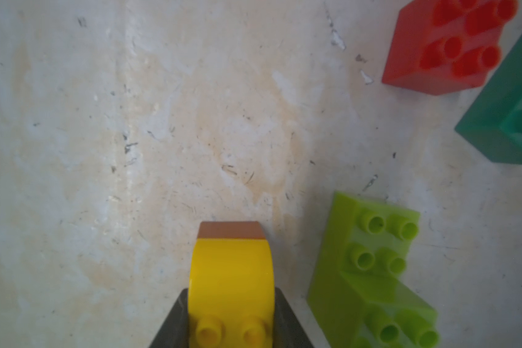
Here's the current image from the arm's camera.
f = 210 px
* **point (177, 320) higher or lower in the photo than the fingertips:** lower
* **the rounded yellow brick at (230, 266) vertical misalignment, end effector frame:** up by 0.026 m
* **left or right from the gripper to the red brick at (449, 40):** right
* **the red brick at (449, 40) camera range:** 0.080 m
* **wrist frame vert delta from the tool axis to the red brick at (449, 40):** up by 0.096 m
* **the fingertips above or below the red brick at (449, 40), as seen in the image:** below
